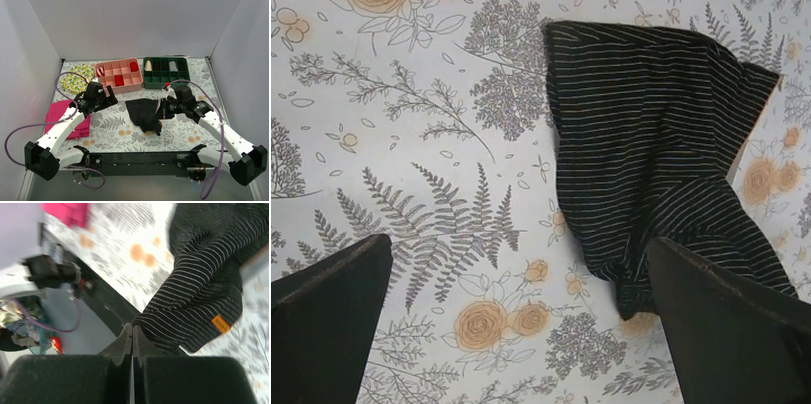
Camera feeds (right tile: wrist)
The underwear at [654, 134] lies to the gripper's right.
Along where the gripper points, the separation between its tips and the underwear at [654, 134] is 17.3 centimeters.
